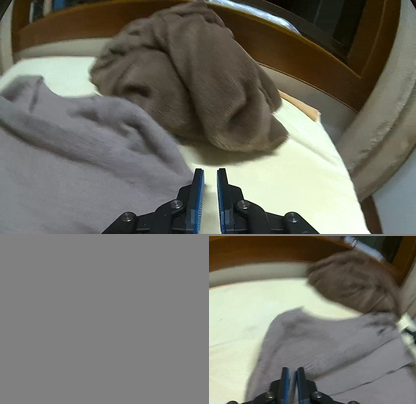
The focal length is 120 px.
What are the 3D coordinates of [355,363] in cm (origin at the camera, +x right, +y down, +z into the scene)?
(7.8, 7.3, 19.2)

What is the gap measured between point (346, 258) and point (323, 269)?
0.317 feet

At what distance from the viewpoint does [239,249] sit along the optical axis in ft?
0.766

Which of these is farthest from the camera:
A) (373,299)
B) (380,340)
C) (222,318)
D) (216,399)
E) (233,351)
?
(373,299)

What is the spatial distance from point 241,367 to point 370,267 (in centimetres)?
42.4

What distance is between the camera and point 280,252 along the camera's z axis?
0.297 metres

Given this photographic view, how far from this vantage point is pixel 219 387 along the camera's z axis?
108mm

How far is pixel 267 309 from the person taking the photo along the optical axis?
24.2 cm

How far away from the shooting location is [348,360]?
0.615ft

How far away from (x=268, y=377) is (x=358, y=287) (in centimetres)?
30.9

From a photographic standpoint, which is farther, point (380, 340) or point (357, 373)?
point (380, 340)

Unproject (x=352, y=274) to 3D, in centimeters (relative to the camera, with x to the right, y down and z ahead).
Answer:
(11.8, -13.2, 31.7)

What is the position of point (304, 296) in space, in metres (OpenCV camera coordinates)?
(-0.020, -0.061, 0.310)

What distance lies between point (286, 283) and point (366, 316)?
23.6 centimetres

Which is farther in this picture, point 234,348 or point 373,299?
point 373,299

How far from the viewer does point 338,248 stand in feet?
1.172

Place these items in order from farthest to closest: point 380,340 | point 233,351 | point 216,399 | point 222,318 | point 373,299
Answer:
1. point 373,299
2. point 380,340
3. point 222,318
4. point 233,351
5. point 216,399

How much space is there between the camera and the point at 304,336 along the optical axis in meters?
0.188

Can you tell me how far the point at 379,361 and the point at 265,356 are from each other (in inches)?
8.63

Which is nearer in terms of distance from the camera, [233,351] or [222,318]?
[233,351]

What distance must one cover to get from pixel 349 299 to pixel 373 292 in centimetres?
8.3

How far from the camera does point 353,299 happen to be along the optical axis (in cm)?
31.3

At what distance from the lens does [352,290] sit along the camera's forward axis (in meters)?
0.313
